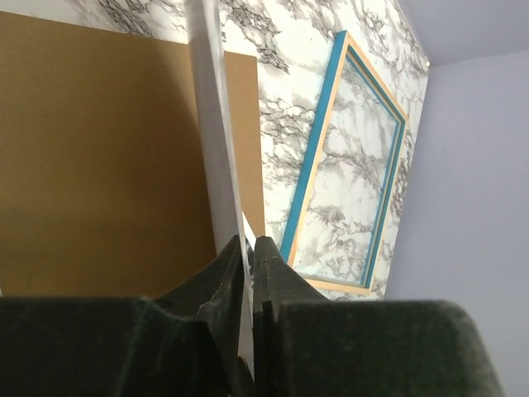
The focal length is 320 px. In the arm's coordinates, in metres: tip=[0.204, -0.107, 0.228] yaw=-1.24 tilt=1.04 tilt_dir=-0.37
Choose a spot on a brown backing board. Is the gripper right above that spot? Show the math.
Brown backing board: pixel (105, 207)
Where the gripper would land: (85, 200)
Gap right in the image ≈ 0.017 m
Gap up in the image ≈ -0.008 m
Image right, in the arm's axes = (cos(yaw), sin(yaw)) = (cos(-1.24), sin(-1.24)) = (0.325, -0.946)
Image up, in the arm's axes = (-sin(yaw), cos(yaw)) = (0.946, 0.325)
Move = gap right × image right + gap up × image up = 0.017 × (0.325, -0.946) + (-0.008) × (0.946, 0.325) = (-0.002, -0.019) m
New position = tip + move = (0.204, -0.107) + (-0.002, -0.019) = (0.202, -0.126) m
Distance to move = √((-0.002)² + (-0.019)²) = 0.019 m
Lined up (within 0.02 m)? 0.019 < 0.02, so yes
